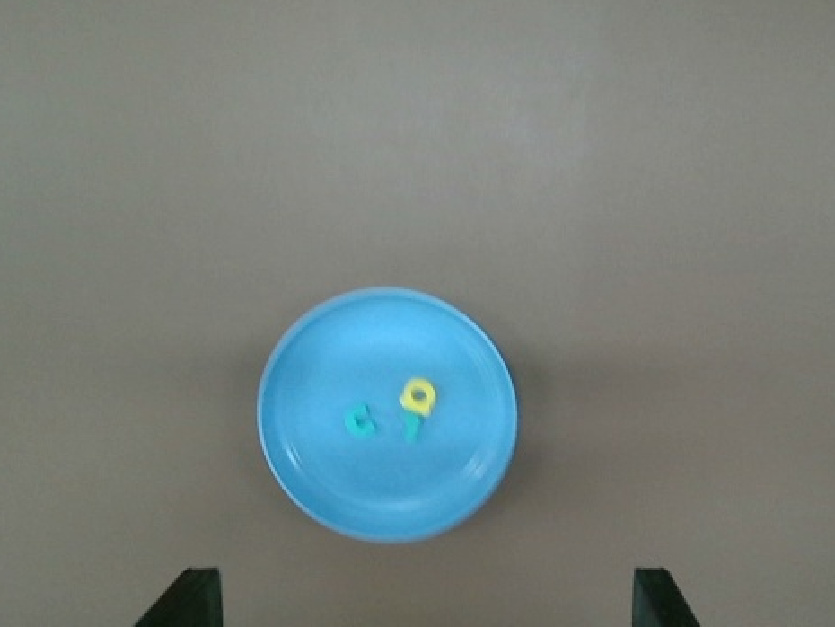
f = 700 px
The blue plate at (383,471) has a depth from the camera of 22.0 inches.
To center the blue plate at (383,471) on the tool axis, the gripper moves 2.5 inches left and 3.7 inches down.
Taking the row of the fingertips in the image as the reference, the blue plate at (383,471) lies above it.
